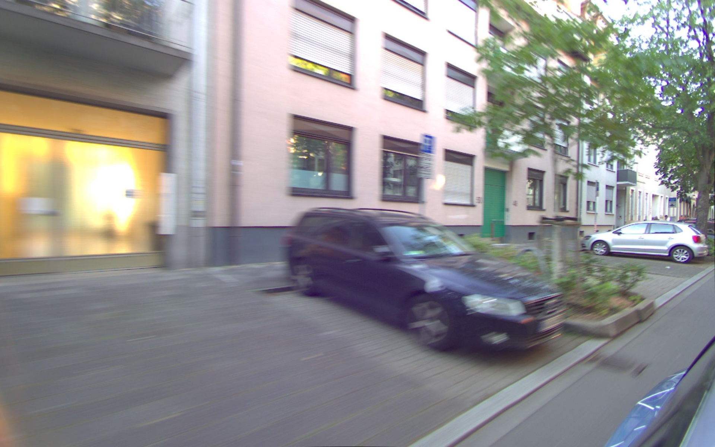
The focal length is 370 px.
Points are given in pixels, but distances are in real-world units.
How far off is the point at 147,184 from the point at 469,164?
1134cm

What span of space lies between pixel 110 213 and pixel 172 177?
129cm

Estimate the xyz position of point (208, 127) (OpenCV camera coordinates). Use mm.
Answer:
(-3110, -1900, 7987)

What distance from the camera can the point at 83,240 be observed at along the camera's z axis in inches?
270

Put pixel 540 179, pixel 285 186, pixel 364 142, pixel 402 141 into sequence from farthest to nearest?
pixel 540 179, pixel 402 141, pixel 364 142, pixel 285 186

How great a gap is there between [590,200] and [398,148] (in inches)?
683

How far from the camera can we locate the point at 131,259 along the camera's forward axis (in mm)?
7393

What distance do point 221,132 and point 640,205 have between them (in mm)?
35693

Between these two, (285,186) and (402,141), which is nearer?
(285,186)

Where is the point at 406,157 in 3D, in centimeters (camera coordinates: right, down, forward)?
(207, -225, 1411)

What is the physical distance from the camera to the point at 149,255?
7.59 metres

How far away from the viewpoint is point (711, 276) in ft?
32.7

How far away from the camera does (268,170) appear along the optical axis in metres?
8.80

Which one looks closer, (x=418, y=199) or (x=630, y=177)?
(x=418, y=199)

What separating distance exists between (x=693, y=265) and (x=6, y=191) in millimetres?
17767

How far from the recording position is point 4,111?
9.28 m

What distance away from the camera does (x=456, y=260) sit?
4.34m

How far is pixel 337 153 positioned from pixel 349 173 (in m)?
0.66

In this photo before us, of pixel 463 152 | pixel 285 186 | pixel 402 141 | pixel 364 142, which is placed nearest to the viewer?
pixel 285 186

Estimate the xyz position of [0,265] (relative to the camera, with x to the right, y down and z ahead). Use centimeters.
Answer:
(-586, 73, 615)

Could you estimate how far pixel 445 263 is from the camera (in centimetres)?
434

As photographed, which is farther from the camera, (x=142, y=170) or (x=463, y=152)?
(x=463, y=152)

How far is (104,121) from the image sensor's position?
33.3ft
